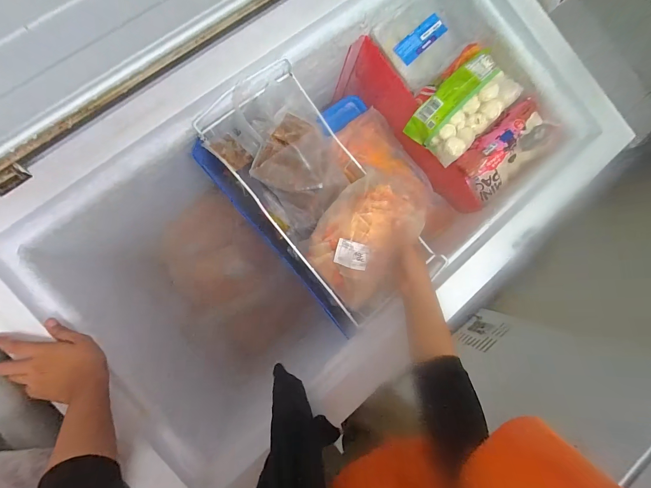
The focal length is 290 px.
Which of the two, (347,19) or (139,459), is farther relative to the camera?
(347,19)

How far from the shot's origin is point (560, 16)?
126.0 cm

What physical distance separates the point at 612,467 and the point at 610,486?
0.915m

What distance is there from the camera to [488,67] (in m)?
0.583

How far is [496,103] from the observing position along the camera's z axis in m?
0.588

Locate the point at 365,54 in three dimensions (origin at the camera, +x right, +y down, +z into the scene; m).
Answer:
(0.092, -0.440, 0.668)

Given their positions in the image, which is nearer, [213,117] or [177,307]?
[213,117]

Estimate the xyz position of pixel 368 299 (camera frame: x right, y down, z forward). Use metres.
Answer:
(0.084, 0.110, 0.569)

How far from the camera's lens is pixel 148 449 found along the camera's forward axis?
1.408 ft

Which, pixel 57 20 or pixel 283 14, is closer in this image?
pixel 57 20

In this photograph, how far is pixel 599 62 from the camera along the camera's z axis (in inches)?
47.46

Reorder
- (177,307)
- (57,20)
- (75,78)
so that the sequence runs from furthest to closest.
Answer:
(177,307) > (75,78) > (57,20)

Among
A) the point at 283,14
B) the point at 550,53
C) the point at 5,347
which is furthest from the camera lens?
the point at 550,53

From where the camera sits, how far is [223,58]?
490 mm

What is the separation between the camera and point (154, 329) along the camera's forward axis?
0.723 metres

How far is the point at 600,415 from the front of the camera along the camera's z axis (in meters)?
0.803

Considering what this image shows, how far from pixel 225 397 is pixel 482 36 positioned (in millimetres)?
945

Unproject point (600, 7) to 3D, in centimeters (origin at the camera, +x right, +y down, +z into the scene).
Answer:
(109.1, -93.7, 114.2)

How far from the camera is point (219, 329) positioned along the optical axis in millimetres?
824

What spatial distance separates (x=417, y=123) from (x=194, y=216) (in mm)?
595

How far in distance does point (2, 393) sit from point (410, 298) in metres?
0.601

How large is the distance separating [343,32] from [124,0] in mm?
391

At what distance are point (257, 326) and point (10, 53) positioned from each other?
71.3cm
